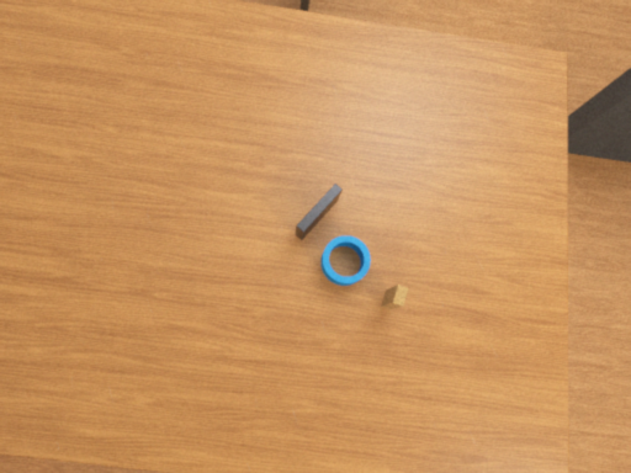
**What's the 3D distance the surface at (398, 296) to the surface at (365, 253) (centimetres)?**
12.9 cm

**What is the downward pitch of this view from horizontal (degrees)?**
77 degrees

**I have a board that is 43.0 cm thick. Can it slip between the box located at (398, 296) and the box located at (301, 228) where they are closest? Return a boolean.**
false

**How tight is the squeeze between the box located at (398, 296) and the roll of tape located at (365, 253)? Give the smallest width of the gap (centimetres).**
5.9 cm

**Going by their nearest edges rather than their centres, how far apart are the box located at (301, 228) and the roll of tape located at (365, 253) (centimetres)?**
5.2 cm

